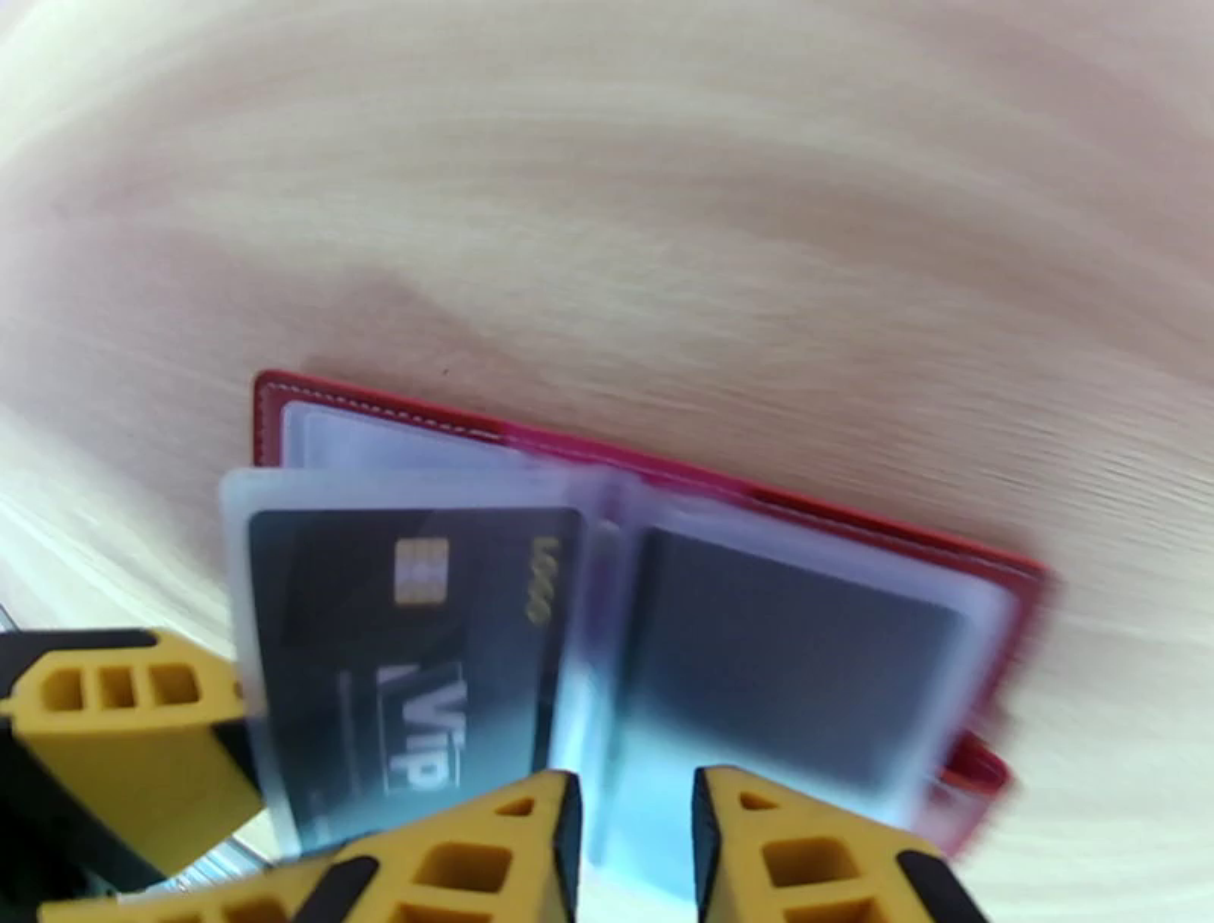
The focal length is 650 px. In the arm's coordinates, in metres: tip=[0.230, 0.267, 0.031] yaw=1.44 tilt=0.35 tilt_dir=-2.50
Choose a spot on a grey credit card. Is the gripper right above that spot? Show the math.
Grey credit card: pixel (410, 626)
Spot straight below the gripper: (669, 731)
Offset right in the image ≈ -0.037 m
Offset up in the image ≈ 0.024 m
Image right, in the arm's axes = (cos(yaw), sin(yaw)) = (cos(1.44), sin(1.44)) = (0.130, 0.991)
Image up, in the arm's axes = (-sin(yaw), cos(yaw)) = (-0.991, 0.130)
Move = offset right × image right + offset up × image up = -0.037 × (0.130, 0.991) + 0.024 × (-0.991, 0.130) = (-0.029, -0.034) m
Target = tip + move = (0.230, 0.267) + (-0.029, -0.034) = (0.201, 0.233) m
Length of the move = √((-0.029)² + (-0.034)²) = 0.045 m
Lined up (within 0.02 m)? 0.045 ≥ 0.02, so no
